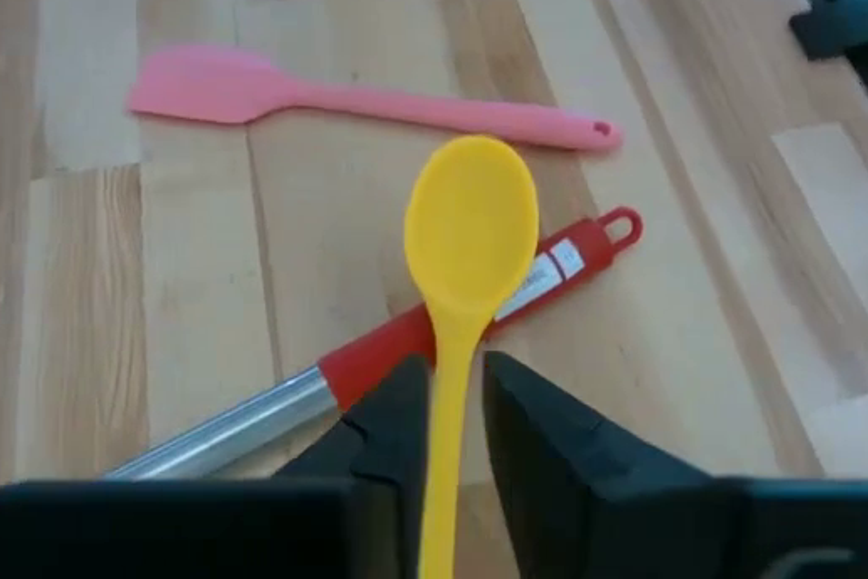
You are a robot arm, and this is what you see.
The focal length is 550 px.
left-right and up-down from the gripper axis to the yellow spoon at [465, 244] (centimetres; use signs: + is left and up):
-1, 1
fingertip plane to the yellow spoon at [465, 244] (centimetres):
7
